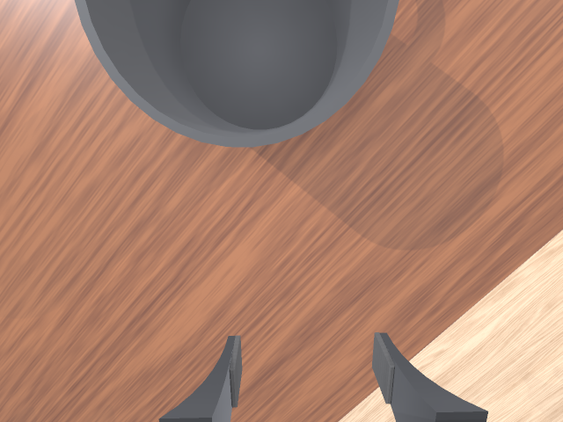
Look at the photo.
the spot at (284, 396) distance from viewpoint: 24.4 cm
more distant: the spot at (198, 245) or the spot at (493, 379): The spot at (493, 379)
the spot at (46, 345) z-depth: 23.3 cm
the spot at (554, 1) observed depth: 17.7 cm
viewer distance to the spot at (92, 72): 18.6 cm
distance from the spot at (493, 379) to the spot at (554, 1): 137.7 cm
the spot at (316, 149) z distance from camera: 19.7 cm
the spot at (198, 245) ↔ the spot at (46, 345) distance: 13.4 cm
